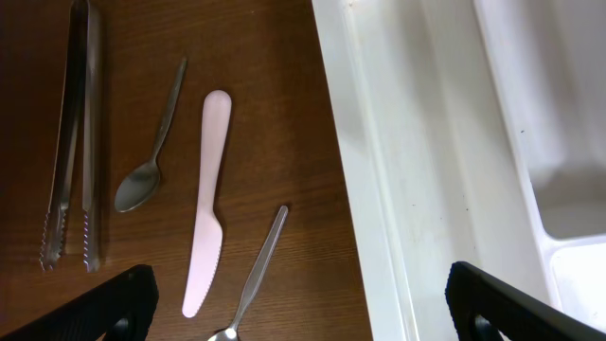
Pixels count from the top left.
Moving forward 8 centimetres along where it's aimed, does the hand stay short of the small spoon @ (140, 186)?
=> yes
What's the horizontal offset of the small spoon @ (140, 186) from the tool tip in this view? No need to be exact. Say it as you would aloud.
=> thirteen centimetres to the left
My fingers vs the pink knife @ (209, 238): how far apart, left to right? No need to be exact. Say it as you would aloud.
=> seven centimetres to the left
